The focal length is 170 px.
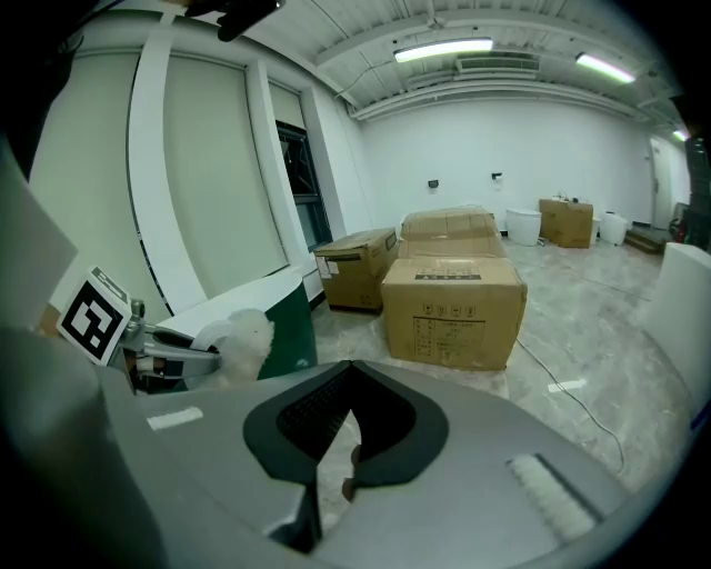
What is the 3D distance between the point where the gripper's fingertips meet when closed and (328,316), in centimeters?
131.8

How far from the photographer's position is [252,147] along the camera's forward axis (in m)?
1.071

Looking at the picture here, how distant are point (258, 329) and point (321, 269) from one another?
107.3 cm

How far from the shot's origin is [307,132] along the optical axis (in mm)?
1635

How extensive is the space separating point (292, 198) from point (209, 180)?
65.2cm

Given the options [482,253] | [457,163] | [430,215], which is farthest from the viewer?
[457,163]

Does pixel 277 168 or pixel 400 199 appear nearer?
pixel 277 168

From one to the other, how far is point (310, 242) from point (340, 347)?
143.9cm

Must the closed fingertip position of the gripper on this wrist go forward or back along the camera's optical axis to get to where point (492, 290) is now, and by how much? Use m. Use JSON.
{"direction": "forward", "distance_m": 0.364}

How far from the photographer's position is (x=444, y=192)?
94.72 inches

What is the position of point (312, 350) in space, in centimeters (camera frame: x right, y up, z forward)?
(-19.3, -34.0, 79.1)

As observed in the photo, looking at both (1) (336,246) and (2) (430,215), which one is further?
(1) (336,246)

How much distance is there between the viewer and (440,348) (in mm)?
666

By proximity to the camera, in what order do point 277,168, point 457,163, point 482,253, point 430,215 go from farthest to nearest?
1. point 457,163
2. point 277,168
3. point 430,215
4. point 482,253

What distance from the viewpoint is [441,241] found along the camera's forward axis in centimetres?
82.6

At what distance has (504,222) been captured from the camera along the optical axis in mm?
2157

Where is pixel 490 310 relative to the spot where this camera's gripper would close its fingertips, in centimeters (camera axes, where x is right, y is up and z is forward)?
(49.8, -4.7, 38.7)

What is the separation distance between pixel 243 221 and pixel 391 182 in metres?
2.526

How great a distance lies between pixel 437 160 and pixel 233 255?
3.093 meters

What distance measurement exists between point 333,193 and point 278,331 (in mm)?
1810

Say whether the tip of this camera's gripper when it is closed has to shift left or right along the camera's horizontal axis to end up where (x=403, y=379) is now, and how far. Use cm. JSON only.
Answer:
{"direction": "right", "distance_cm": 3.5}

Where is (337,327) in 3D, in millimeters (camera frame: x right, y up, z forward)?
(-108, -333, 1218)

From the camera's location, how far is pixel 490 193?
2089 millimetres

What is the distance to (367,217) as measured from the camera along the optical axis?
253.2 centimetres

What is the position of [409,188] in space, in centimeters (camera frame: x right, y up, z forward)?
(99.2, 161.7, 259.8)

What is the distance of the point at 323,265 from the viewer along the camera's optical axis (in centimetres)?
123.0
